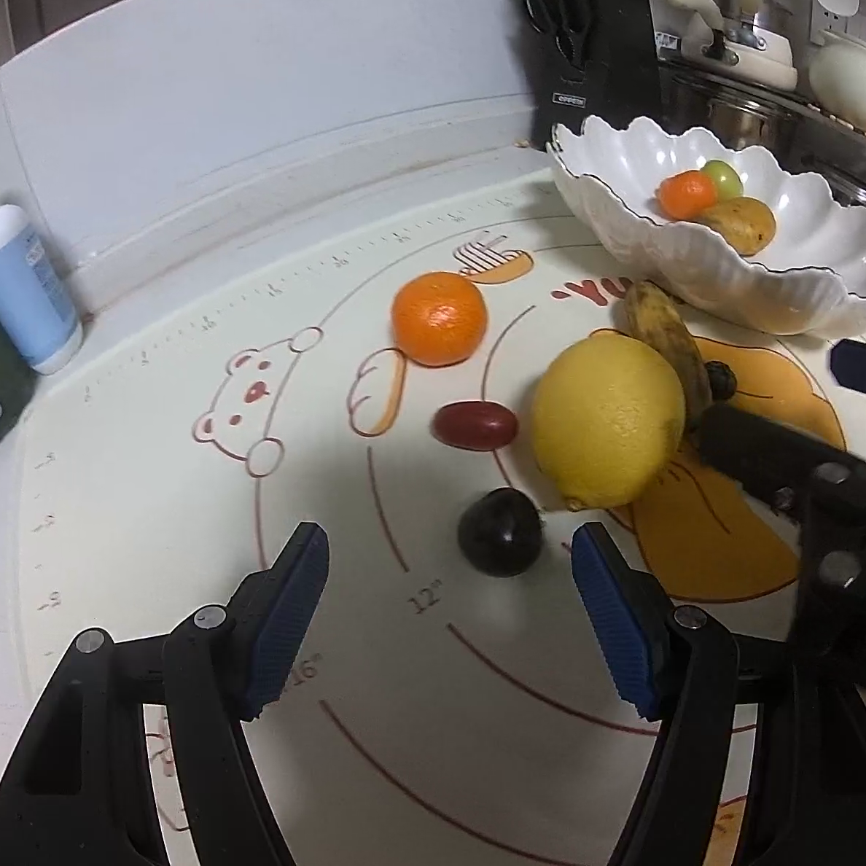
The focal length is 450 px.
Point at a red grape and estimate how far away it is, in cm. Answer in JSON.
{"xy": [474, 423], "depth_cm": 17.3}
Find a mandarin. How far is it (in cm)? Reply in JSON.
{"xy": [439, 318], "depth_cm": 19.3}
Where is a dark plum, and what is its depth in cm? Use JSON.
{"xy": [500, 533], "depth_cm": 13.5}
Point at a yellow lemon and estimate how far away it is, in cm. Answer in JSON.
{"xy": [607, 422], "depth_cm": 13.0}
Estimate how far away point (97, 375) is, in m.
0.233
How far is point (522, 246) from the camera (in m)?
0.288
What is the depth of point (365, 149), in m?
0.364
